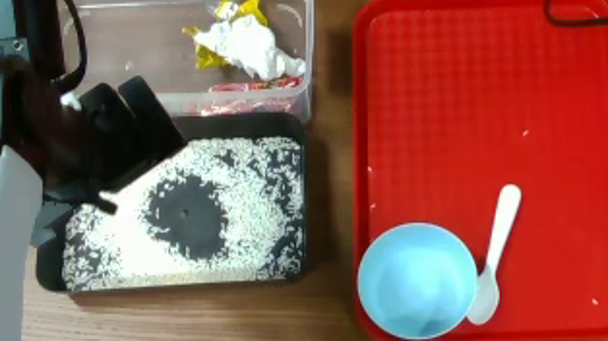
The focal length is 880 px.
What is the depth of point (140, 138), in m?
0.650
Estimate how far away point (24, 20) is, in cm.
54.5
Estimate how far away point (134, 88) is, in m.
0.679
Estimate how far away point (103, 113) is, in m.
0.650
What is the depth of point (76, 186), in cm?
62.3
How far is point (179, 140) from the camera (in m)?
0.672
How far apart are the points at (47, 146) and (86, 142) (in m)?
0.083
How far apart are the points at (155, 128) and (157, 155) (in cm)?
2.1
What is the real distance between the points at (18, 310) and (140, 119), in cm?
24.2
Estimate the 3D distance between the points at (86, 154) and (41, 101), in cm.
10.5
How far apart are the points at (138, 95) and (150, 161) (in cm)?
6.0
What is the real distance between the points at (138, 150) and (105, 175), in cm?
3.0
